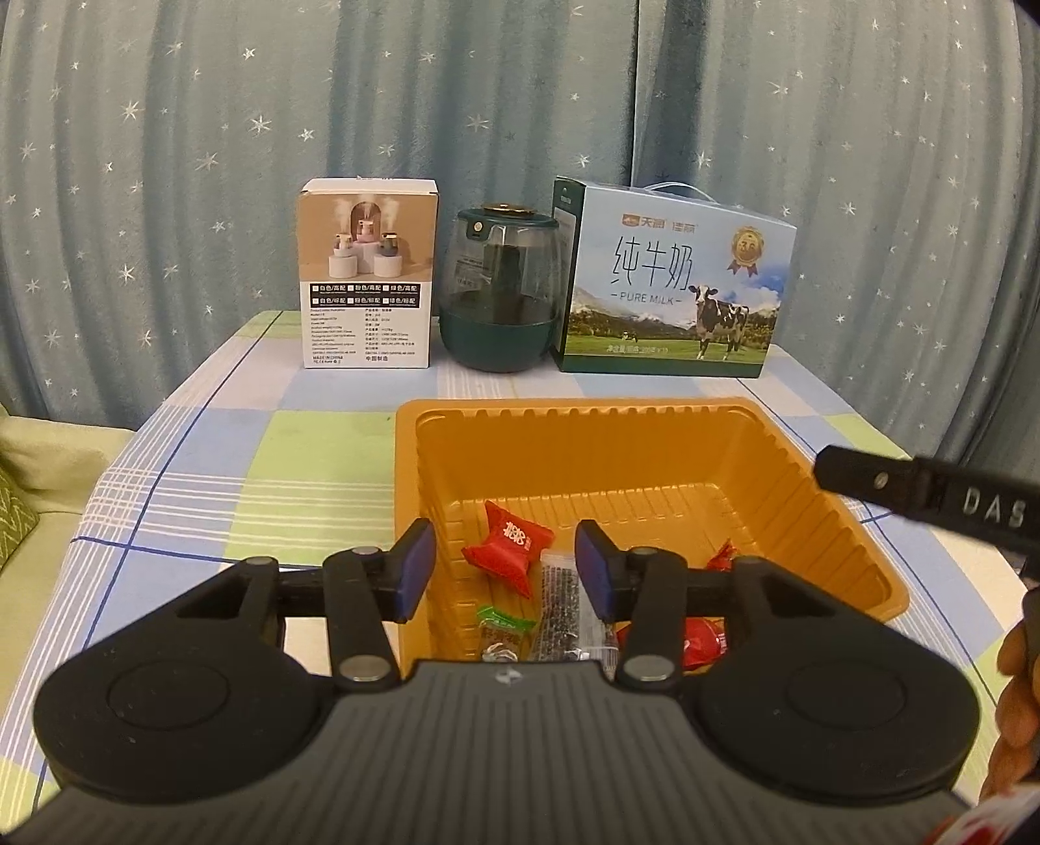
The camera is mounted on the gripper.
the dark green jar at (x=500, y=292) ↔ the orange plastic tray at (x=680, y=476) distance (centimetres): 24.5
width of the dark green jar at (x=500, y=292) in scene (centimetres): 12.3
